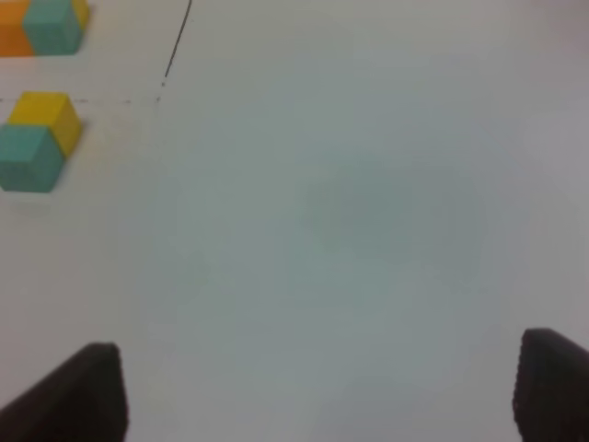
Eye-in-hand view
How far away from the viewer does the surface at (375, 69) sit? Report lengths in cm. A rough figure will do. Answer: 54 cm.
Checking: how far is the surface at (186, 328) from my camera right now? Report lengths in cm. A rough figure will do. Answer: 37 cm.
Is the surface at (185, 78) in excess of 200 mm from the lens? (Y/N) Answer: Y.
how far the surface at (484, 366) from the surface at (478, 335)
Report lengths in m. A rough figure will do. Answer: 0.02 m.
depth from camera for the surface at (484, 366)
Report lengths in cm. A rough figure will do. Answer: 35 cm.
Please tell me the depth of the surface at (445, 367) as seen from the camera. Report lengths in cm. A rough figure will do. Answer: 35 cm.
